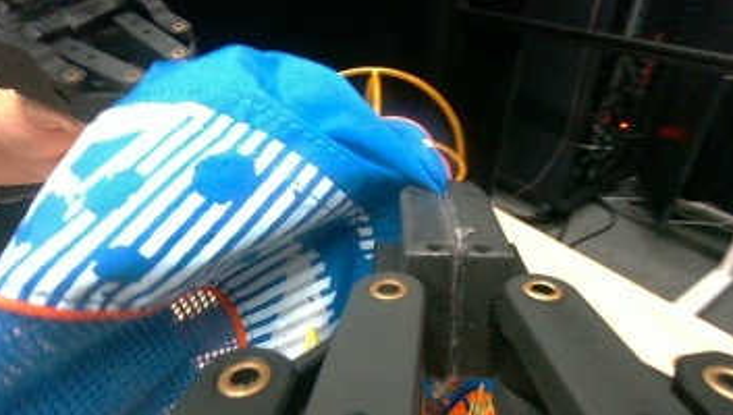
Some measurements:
Which one is closer to the lens, the point at <723, 252> or the point at <327, 187>, in this image?
The point at <327, 187>.

How far does the point at <65, 23> lie from the point of view of this shot? (Unit: centimeters)
20 cm.

Is the point at <630, 274> in excess of 340 cm from the lens? Answer yes or no.
No.

How far do you reckon the point at <484, 119> is from the point at <327, 187>? (Unit: centimeters)
163 cm.

Where along the depth axis is the point at <214, 295>, counting from the camera? (Unit: centimeters)
12 cm.

Less than 300 cm from the camera: is that where the point at <484, 119> is? Answer yes or no.
Yes.

